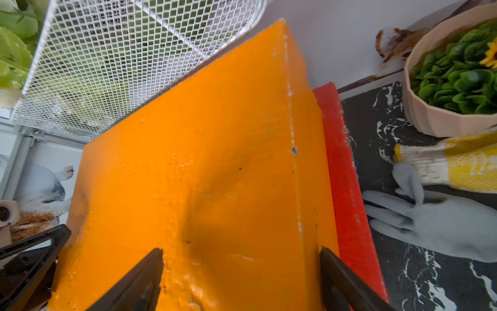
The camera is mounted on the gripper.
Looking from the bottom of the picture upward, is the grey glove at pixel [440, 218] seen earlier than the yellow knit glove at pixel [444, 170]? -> yes
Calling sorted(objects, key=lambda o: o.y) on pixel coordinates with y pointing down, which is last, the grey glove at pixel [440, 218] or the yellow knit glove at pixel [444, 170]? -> the grey glove
